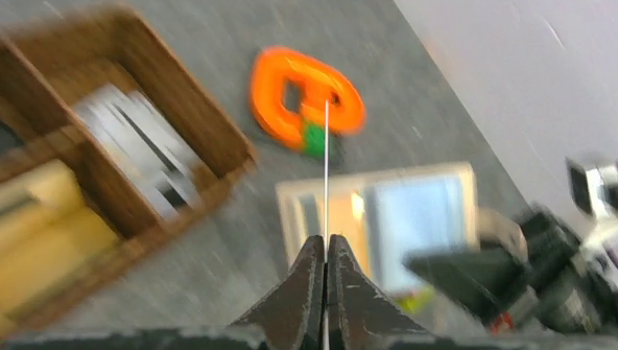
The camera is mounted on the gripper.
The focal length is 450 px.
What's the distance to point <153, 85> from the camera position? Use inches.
17.5 in
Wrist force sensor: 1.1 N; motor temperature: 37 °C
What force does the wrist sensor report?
The wrist sensor reports a force of 1.1 N.
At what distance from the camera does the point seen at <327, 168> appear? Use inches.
20.7 in
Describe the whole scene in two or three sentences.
A blurry view looks down on a grey surface with a brown compartmented box on the left and a bright orange object with a green part near the top middle. To the right of centre is a flat item with a pale frame and a light blue area, and dark gripper parts reach in from the bottom. A dark mechanical-looking object sits at the lower right, and a plain pale area fills the upper right corner.
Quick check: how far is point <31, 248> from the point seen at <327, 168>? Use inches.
11.8 in
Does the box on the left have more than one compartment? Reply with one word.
Yes
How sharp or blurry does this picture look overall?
The picture is quite blurry and soft, with little fine detail visible.
